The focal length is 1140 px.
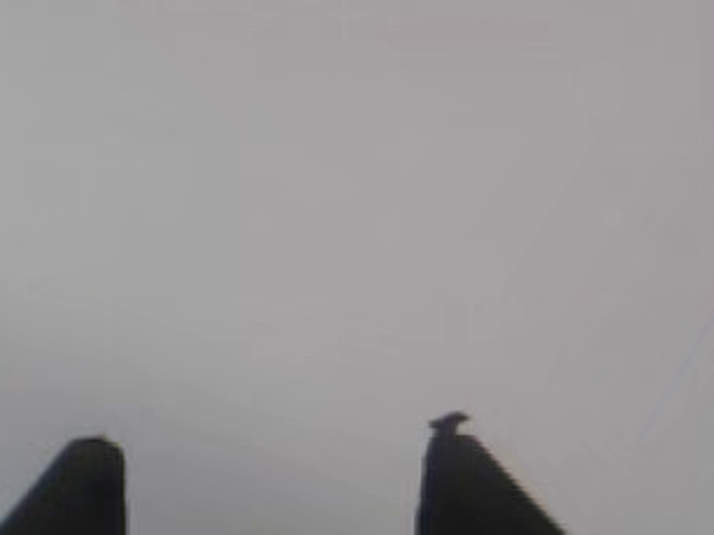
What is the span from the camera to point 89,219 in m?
0.316

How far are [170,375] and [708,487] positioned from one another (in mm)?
157

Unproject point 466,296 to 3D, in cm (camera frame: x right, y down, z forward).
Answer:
(3.1, 0.8, 33.4)

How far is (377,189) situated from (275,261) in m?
0.037

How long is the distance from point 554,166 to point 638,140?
27mm

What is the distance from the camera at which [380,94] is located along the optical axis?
1.095 ft

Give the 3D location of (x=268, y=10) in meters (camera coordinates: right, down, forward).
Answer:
(-0.026, -0.075, 0.330)

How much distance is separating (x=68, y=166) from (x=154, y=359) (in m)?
0.060

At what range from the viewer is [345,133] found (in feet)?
1.086

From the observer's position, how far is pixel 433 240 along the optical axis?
333 millimetres

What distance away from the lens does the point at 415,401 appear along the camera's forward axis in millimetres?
329

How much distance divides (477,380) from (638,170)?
0.258 feet

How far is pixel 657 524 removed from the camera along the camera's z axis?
0.339 meters

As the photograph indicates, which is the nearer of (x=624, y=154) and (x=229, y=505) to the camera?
(x=229, y=505)

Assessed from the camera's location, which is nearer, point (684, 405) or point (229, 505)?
point (229, 505)

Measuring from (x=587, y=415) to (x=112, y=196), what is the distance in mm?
149

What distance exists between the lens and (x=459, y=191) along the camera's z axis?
336 millimetres

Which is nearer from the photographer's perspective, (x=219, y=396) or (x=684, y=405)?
(x=219, y=396)

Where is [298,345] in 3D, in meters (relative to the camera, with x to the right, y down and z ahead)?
(-0.016, 0.022, 0.324)

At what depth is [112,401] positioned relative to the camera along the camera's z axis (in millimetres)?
314

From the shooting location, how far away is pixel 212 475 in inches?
12.49
